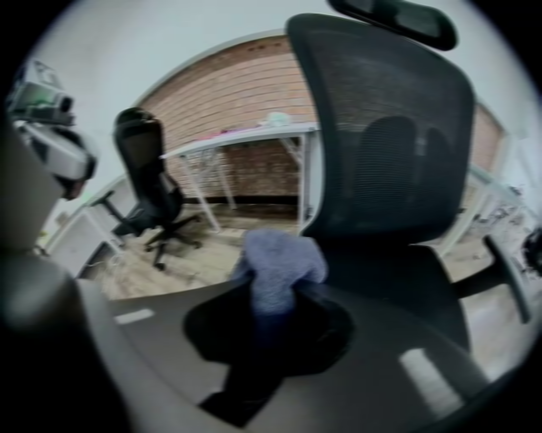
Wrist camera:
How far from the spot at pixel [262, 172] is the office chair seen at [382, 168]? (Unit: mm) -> 1030 mm.
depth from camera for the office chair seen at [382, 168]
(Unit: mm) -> 189 mm.
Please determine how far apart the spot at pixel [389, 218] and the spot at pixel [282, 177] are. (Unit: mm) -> 975 mm.
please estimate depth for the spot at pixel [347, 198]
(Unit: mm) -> 228 mm.
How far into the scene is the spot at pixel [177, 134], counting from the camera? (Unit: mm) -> 971 mm.
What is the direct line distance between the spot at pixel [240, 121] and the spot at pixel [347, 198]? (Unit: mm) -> 1038 mm.
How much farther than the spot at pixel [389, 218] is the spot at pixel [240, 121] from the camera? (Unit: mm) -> 626 mm.
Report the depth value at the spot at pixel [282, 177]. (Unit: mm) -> 1121 mm.
